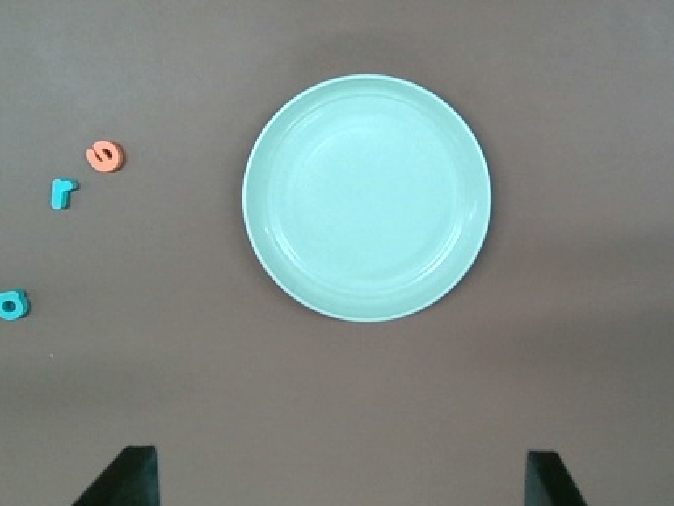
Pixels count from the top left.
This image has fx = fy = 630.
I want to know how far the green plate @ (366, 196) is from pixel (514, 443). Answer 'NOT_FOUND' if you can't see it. I get 259 mm.
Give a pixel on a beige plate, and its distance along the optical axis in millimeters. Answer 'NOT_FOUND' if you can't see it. NOT_FOUND
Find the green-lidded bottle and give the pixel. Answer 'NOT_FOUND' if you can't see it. NOT_FOUND
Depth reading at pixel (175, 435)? Roughly 578 mm from the viewpoint.
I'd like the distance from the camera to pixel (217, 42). Close to 511 mm.
